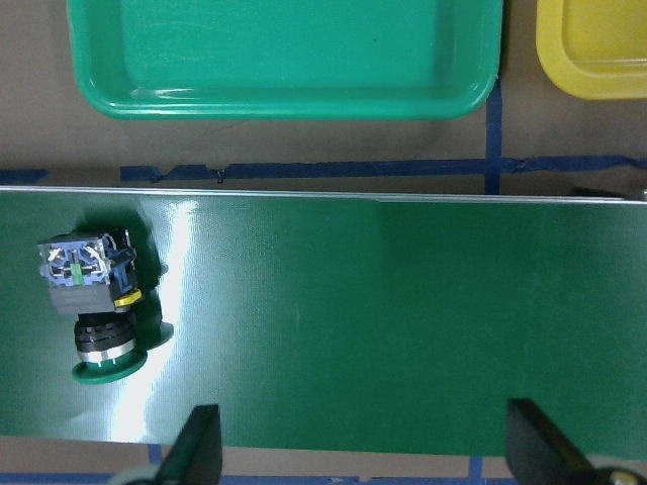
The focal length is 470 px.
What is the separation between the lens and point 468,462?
35.5 cm

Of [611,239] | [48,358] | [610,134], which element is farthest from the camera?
[610,134]

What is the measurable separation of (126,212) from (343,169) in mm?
136

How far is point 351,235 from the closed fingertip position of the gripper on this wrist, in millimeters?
109

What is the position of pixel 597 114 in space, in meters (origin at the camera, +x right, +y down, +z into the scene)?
(0.173, -0.081, 0.297)

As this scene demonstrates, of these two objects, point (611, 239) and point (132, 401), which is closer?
point (611, 239)

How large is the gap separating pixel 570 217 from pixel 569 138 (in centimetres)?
8.4

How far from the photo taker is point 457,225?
9.73 inches

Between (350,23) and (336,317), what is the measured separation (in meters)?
0.18

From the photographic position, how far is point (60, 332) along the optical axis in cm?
26.7

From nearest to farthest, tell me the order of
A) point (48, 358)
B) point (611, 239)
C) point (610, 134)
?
point (611, 239)
point (48, 358)
point (610, 134)

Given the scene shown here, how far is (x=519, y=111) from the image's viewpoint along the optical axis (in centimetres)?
29.9

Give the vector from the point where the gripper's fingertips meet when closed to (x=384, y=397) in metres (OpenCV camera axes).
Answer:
(0.022, 0.031, 0.108)

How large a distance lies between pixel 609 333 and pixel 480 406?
8.0 centimetres

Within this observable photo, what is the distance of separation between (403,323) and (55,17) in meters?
0.29

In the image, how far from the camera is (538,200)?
0.24 m

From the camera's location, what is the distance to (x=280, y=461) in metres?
0.36

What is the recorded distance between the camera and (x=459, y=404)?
0.27 metres

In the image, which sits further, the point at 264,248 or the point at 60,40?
the point at 60,40

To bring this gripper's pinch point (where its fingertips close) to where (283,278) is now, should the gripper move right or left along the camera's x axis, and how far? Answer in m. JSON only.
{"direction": "left", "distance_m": 0.035}

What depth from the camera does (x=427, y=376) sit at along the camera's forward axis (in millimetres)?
265

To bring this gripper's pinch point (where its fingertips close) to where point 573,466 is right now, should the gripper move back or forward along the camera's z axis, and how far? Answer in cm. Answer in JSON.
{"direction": "back", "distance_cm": 5.1}

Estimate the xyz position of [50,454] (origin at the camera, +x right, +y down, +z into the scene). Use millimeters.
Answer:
(-217, 167, 369)

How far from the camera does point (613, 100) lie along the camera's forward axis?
295 millimetres

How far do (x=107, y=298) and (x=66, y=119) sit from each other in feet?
0.48

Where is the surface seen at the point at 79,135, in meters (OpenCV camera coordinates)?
(-0.165, -0.071, 0.314)

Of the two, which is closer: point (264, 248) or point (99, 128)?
point (264, 248)
